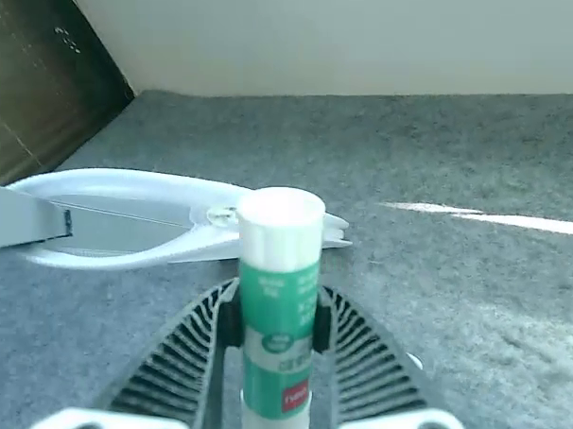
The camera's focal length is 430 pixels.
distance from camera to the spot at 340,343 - 0.101 meters
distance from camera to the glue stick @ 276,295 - 0.110 meters
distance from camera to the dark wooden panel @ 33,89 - 0.616 meters
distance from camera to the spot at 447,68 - 0.413 meters
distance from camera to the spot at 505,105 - 0.389 meters
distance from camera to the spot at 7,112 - 0.598 meters
